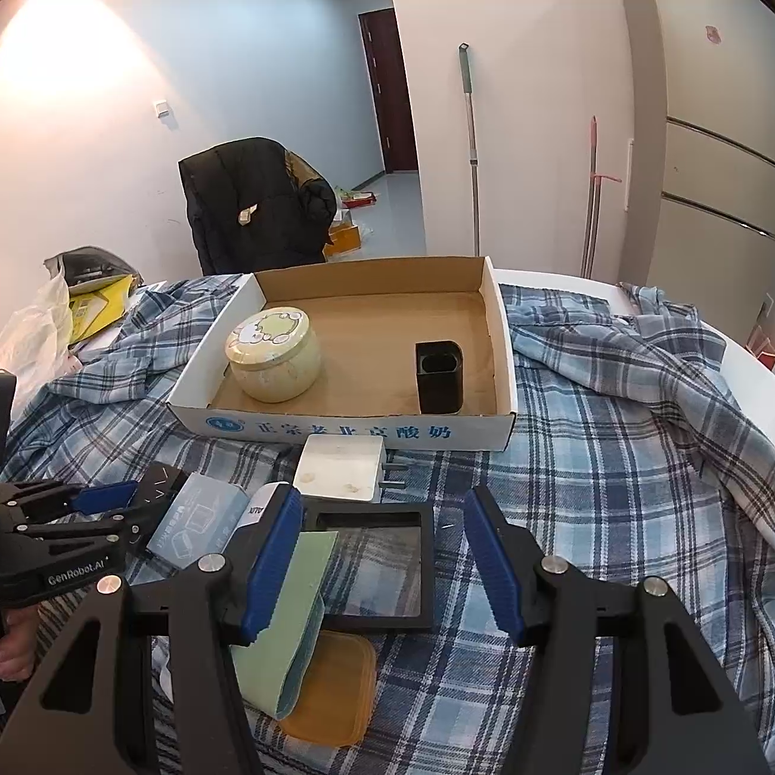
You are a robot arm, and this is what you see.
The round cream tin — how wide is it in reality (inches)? 2.6 inches.
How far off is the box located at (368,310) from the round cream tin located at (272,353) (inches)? 4.9 inches.
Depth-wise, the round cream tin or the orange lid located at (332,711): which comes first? The orange lid.
